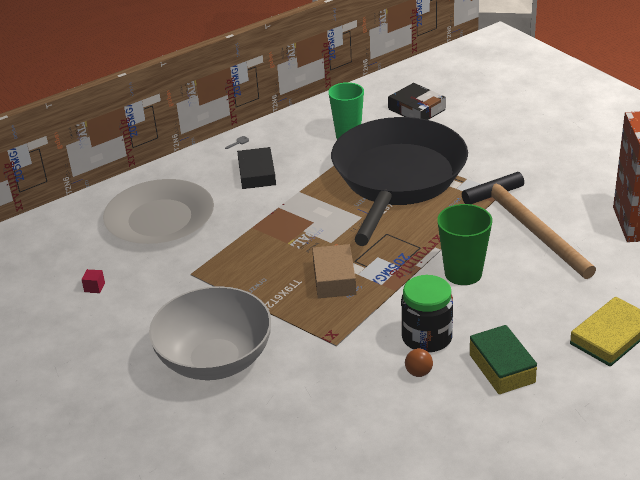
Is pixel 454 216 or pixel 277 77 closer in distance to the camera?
pixel 454 216

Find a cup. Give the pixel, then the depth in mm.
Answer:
(346, 106), 2051 mm

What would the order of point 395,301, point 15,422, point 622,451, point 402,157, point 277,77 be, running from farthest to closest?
point 277,77 > point 402,157 > point 395,301 > point 15,422 > point 622,451

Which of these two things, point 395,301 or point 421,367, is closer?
point 421,367

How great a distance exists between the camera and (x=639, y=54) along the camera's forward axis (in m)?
4.006

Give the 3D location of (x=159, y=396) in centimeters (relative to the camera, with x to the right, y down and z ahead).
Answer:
(-22.7, 22.1, 160.4)

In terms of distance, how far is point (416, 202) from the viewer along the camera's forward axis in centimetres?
193.6

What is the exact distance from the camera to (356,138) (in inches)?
81.17

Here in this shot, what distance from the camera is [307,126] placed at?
7.100 ft

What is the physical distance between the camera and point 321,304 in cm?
174.1

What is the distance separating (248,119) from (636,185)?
847mm

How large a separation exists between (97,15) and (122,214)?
2.743 meters

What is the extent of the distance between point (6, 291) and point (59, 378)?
240 mm

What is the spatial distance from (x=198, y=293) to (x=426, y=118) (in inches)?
26.51

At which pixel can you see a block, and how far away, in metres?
(93, 281), 1.782 metres

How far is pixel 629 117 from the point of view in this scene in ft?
5.825

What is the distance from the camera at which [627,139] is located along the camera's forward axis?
1783 millimetres

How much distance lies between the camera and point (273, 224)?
1.914 metres

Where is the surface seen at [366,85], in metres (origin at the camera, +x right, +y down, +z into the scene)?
(0.093, -0.310, 2.277)
